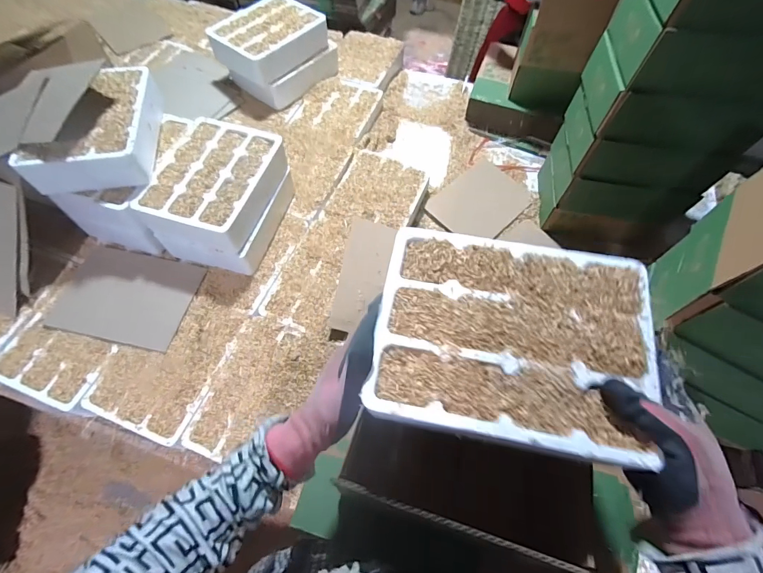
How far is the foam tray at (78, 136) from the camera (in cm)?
67.3
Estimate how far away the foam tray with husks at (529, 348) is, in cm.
33.7
